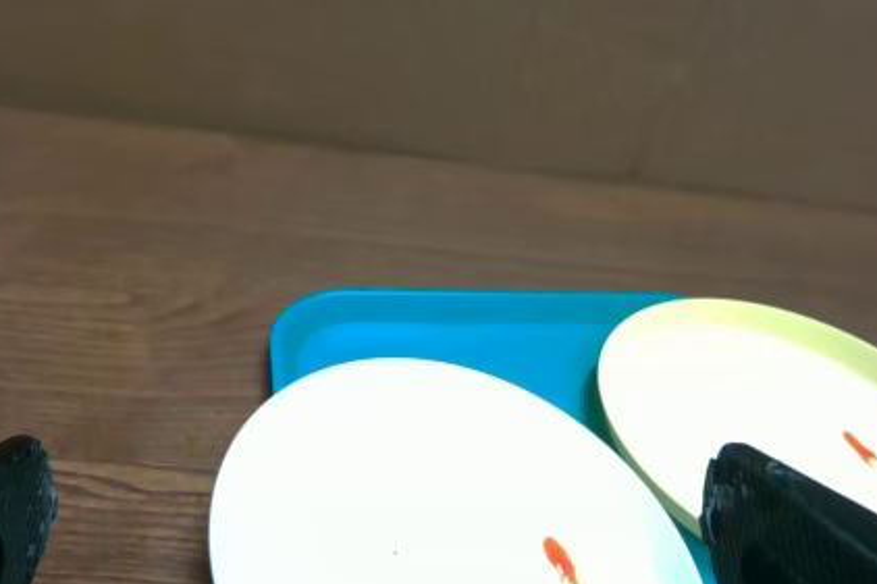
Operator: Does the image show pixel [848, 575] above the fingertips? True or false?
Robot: False.
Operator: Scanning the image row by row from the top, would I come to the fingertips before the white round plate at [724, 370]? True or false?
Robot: False.
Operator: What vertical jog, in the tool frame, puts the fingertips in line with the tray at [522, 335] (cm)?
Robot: 15.9cm down.
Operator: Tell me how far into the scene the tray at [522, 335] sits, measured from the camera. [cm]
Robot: 40.2cm.
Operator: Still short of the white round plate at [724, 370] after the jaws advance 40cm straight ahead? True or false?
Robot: False.
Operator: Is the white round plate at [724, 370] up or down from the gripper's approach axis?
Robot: Down.
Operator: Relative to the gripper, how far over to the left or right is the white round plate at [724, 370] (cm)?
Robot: 19.5cm right.
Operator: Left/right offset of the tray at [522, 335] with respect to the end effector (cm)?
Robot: 8.7cm right.
